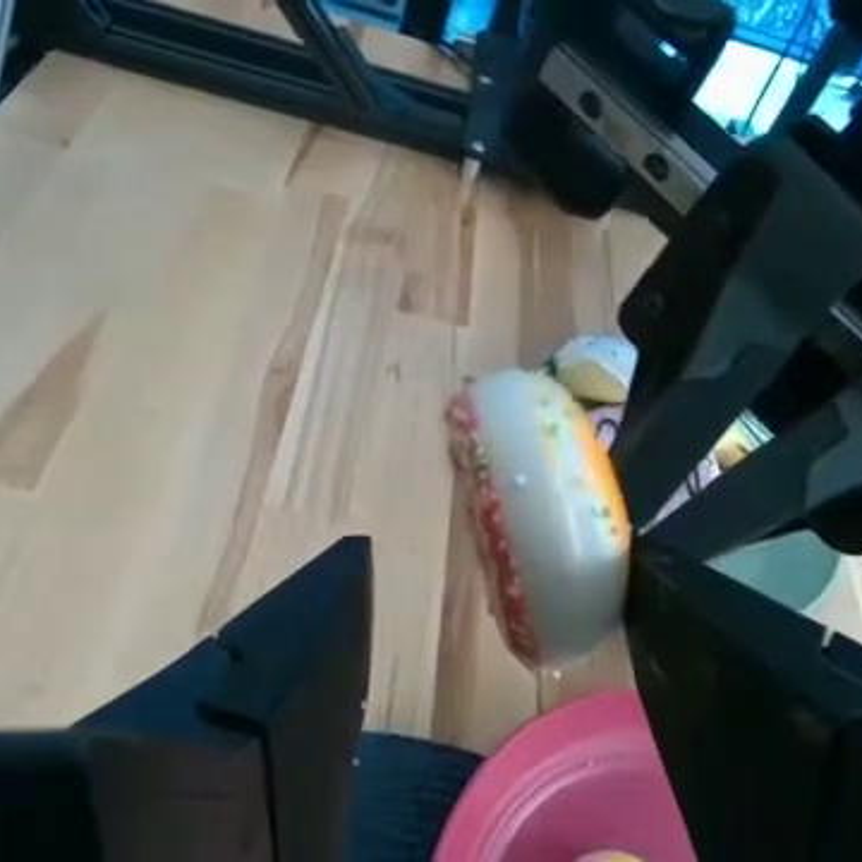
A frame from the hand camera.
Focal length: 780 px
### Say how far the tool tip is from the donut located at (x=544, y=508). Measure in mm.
approx. 12 millimetres

